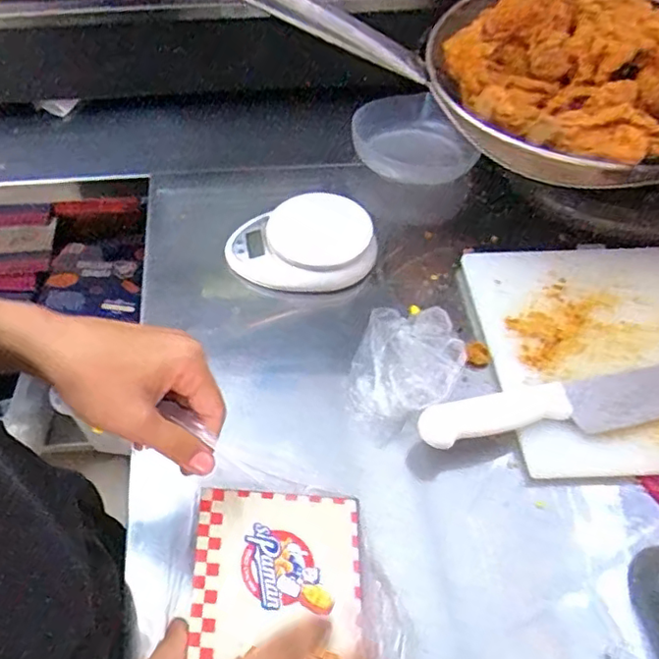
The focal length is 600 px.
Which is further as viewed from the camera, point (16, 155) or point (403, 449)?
point (16, 155)

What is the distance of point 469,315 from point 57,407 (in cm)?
40.3

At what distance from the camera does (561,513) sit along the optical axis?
50.4 cm

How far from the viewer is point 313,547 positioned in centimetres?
39.6

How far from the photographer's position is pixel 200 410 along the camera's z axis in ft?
1.200

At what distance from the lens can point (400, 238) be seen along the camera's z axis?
0.819 meters

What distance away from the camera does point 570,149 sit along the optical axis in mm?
566

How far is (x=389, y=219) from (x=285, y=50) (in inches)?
9.87

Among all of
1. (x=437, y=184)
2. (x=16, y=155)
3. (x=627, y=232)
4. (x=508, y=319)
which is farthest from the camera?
(x=16, y=155)

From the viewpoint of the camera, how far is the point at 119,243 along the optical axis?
40.50 inches

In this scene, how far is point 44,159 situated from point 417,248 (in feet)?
1.766

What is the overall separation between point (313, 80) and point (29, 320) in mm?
601

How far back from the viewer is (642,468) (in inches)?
20.45

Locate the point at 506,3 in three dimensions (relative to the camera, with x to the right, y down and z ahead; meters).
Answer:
(0.172, -0.323, 0.652)

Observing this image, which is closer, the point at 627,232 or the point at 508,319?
the point at 508,319

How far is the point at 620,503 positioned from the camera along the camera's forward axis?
50.4 centimetres

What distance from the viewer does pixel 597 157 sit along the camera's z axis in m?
0.562

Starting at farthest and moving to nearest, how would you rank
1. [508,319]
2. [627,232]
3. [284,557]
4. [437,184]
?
[437,184]
[627,232]
[508,319]
[284,557]

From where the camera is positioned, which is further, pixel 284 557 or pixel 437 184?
pixel 437 184

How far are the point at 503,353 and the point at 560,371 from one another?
0.050m

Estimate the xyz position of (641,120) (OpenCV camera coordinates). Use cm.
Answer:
(27.2, -18.3, 58.5)

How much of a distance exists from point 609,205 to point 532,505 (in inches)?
12.81

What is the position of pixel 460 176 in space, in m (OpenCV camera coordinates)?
(0.144, -0.172, 0.721)
